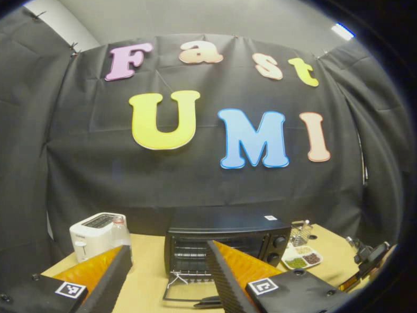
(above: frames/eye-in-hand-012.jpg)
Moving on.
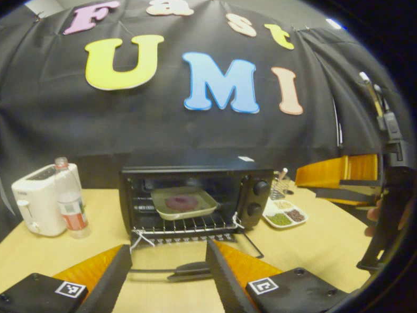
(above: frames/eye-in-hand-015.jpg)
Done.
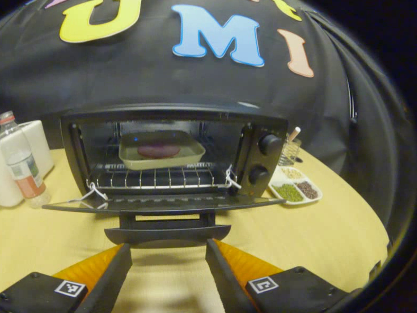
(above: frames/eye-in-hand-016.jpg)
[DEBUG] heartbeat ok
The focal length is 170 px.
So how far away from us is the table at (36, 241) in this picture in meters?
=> Approx. 0.132 m.
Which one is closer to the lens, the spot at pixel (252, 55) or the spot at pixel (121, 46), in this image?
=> The spot at pixel (121, 46).
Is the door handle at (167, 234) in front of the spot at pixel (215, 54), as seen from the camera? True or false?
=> True.
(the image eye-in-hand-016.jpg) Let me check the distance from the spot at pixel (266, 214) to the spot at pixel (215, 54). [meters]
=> Approx. 0.597 m.
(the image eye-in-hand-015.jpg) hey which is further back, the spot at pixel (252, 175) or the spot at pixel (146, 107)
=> The spot at pixel (146, 107).
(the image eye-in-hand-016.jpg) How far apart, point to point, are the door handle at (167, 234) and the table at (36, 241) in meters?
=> Approx. 0.251 m.
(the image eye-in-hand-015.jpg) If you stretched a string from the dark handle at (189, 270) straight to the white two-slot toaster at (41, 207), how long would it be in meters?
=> Approx. 0.372 m.
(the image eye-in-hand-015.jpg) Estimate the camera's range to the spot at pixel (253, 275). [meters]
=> Approx. 0.079 m.
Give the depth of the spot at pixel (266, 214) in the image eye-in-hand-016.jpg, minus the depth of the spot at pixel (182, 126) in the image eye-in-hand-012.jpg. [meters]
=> -0.467 m.
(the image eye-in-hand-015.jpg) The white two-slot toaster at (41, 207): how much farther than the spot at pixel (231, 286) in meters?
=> Approx. 0.161 m.
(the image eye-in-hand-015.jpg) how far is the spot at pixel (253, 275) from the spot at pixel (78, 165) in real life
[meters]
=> Approx. 0.732 m.
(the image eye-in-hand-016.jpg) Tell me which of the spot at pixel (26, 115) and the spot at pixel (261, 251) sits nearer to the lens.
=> The spot at pixel (261, 251).
